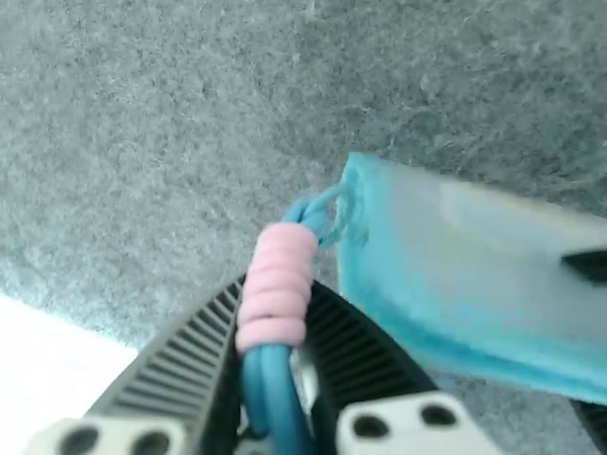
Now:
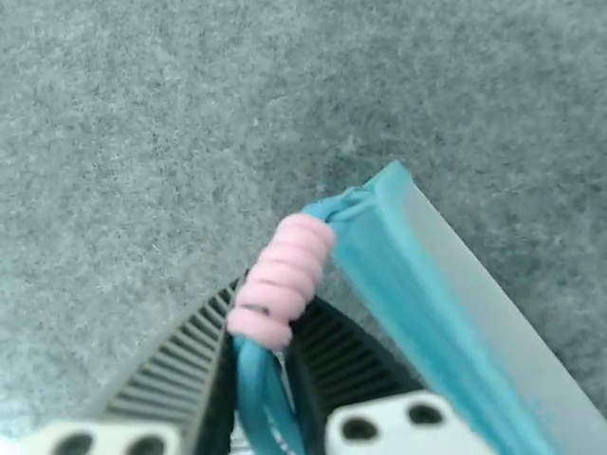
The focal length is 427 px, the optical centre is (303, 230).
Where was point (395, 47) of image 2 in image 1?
out of view
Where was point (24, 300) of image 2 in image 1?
[75, 221]
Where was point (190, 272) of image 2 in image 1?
[201, 165]
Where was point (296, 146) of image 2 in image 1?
[264, 27]
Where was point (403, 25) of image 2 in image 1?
out of view
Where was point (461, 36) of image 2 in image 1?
out of view
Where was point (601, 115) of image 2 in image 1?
out of view
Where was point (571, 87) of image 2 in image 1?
out of view
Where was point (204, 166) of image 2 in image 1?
[188, 68]
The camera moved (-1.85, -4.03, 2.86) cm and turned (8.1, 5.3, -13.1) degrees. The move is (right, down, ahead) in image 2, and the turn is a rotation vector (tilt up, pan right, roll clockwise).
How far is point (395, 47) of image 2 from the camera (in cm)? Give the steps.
Same point in image 1: out of view, so can't triangulate
Depth by eye ≈ 23.1 cm
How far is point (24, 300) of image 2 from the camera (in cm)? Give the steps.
Same point in image 1: (75, 221)
Lens distortion: small
Corrected for the turn = (75, 221) rotated by (-8.1, -5.3, 13.1) degrees = (24, 223)
Shift in y = 223 − 300 = -77 px
Pixels from centre = 223 − 230 = -7 px
Depth = (focal length × move down − pixels from centre × move ahead) / shift = (427 × (-4.03) − (-7) × 2.86) / (-77) = (-1720.81 − (-20.02)) / (-77) = -1700.79 / (-77) = 22.1 cm
